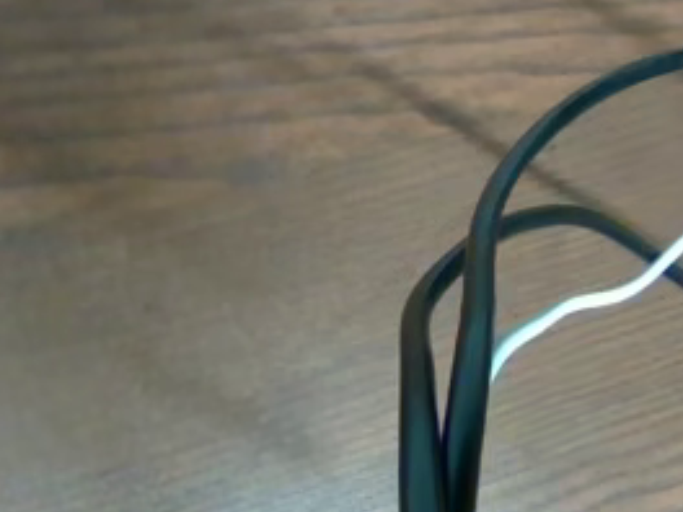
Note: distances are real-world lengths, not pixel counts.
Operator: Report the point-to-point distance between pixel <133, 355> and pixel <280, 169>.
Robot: 84 mm
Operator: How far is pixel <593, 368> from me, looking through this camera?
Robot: 321 mm
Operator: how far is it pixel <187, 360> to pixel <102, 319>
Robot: 32 mm
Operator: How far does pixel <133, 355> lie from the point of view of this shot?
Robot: 296 mm
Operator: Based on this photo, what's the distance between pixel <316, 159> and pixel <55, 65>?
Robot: 97 mm
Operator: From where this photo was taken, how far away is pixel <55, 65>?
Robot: 312 mm
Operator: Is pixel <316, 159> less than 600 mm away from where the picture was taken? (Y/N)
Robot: Y
